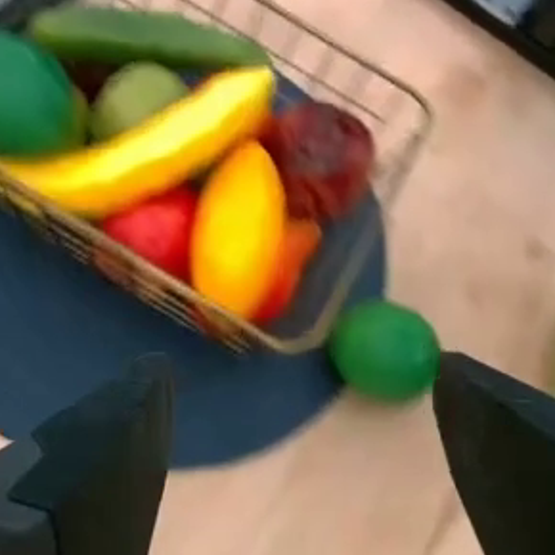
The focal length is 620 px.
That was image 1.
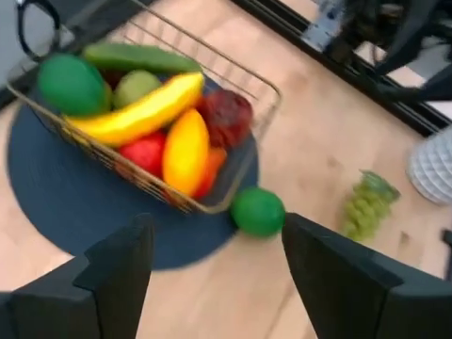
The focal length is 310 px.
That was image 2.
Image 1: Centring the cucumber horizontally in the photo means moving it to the right.
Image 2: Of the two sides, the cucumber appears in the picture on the left.
